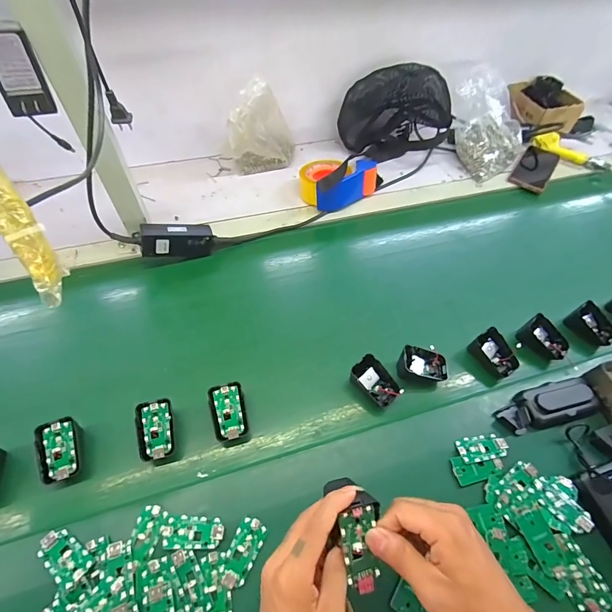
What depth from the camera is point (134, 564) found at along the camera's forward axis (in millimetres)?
368

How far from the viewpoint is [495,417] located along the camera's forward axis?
1.570ft

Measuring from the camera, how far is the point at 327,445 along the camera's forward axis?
44.4 centimetres

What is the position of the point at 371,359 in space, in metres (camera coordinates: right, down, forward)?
(0.093, 0.076, 0.496)

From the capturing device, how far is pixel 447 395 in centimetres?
51.5

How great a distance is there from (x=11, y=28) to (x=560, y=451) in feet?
2.670

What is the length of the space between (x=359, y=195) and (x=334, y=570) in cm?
62.8

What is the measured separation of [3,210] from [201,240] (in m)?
0.463

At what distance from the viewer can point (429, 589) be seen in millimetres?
258

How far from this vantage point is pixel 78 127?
1.499ft

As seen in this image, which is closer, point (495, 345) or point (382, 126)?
point (495, 345)

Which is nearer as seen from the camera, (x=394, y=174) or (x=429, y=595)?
(x=429, y=595)

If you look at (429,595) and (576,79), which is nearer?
(429,595)

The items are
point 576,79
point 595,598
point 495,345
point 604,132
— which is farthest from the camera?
point 576,79

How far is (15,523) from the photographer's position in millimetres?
393

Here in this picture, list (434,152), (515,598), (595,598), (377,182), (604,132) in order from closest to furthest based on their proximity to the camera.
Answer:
1. (515,598)
2. (595,598)
3. (377,182)
4. (434,152)
5. (604,132)

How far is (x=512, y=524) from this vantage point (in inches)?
16.04

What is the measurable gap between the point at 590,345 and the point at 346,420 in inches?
16.76

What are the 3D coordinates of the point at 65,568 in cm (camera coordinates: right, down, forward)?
(-24.7, 26.9, 35.9)

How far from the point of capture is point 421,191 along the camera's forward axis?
77.7cm

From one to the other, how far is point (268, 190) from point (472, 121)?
49.5 cm

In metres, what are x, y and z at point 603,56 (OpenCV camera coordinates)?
(0.827, -0.694, 0.972)

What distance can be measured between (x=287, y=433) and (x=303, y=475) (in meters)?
0.058
